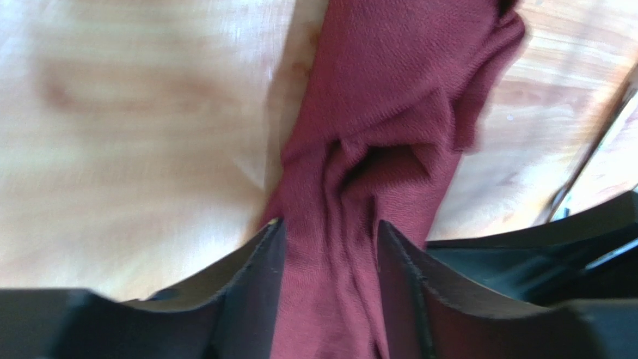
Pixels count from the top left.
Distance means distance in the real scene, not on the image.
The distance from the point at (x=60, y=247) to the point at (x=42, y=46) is 0.065 meters.
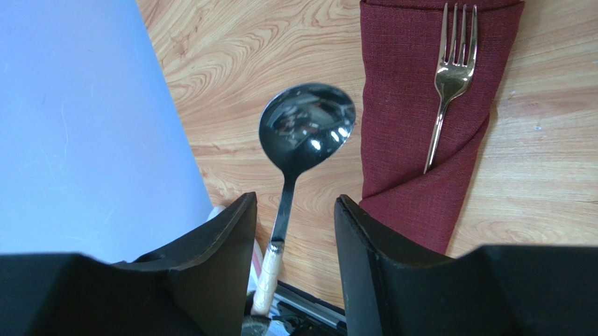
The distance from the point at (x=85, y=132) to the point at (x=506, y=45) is 0.620 meters.
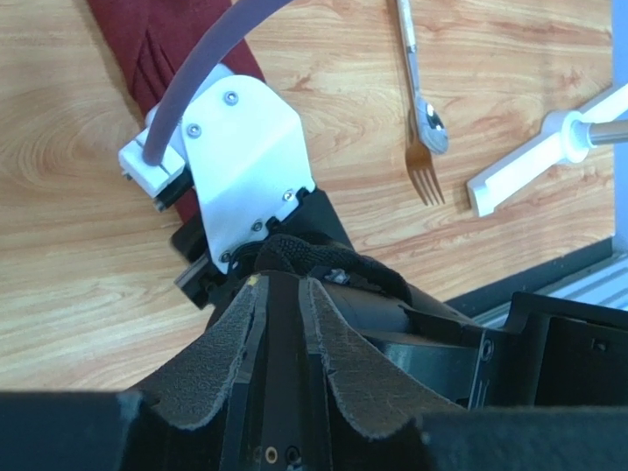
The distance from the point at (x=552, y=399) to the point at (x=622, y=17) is 0.721 meters.
